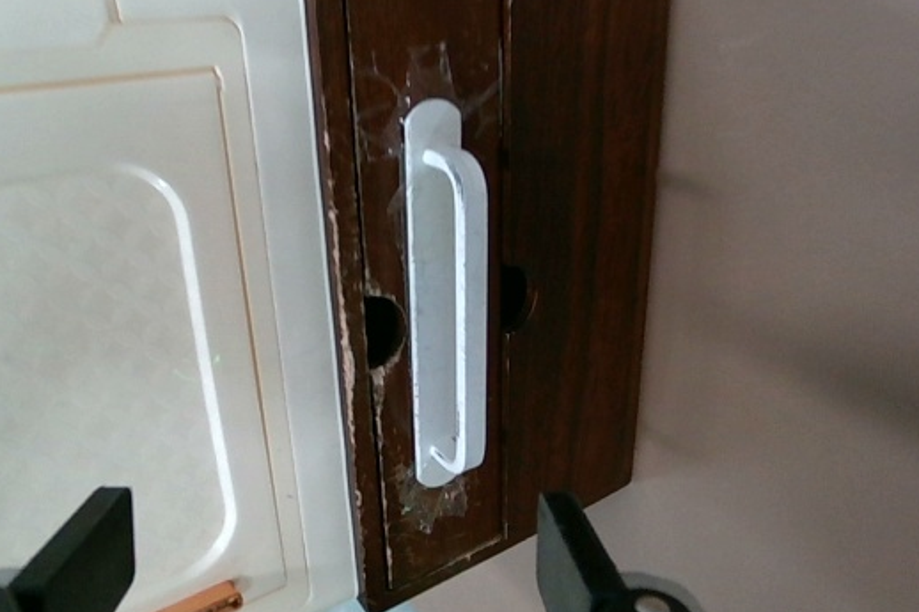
Along its longest axis, the long white bar handle measures 19.0 centimeters.
The distance between the lens and the long white bar handle is 32.3 centimeters.
